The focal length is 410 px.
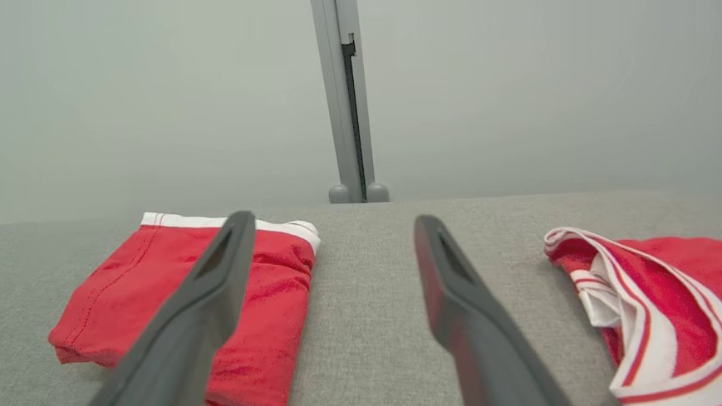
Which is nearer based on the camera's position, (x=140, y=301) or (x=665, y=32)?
(x=140, y=301)

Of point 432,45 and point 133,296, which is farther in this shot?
point 432,45

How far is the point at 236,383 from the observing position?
215mm

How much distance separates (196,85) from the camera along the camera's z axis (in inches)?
26.75

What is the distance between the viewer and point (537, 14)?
0.567 m

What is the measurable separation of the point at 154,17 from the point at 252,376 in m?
0.629

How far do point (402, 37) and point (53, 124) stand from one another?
68.3 centimetres

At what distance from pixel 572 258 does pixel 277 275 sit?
205 millimetres

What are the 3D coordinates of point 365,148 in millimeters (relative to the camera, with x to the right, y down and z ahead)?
(8, -96, 705)

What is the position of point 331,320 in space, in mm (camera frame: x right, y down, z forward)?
(-21, 82, 285)

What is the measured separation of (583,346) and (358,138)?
522mm

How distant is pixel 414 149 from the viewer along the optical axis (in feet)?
2.270

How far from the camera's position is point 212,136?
0.723 metres

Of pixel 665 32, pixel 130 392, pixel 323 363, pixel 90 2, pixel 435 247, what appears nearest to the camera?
pixel 130 392

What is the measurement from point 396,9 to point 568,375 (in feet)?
1.704

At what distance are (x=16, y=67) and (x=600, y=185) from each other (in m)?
1.051

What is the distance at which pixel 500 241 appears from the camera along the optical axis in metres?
0.353

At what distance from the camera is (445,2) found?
1.882 feet

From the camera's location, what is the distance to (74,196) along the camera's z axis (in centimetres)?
83.9

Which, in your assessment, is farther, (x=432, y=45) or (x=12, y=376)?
(x=432, y=45)

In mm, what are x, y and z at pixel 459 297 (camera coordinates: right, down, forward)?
(19, 18, 80)

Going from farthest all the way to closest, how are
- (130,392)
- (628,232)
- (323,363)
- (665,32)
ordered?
(665,32) > (628,232) > (323,363) > (130,392)

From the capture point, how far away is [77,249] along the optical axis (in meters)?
0.422
